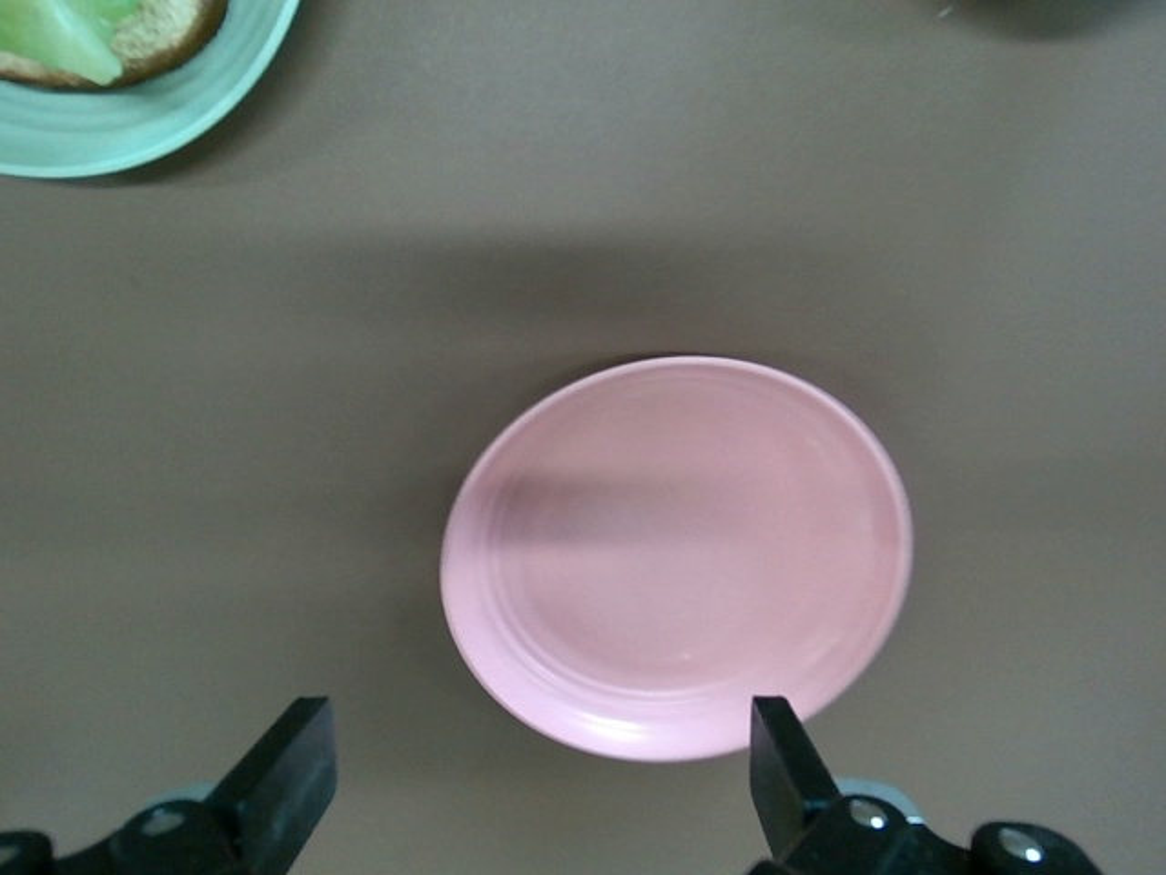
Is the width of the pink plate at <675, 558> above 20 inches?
no

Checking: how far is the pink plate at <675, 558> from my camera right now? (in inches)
12.7

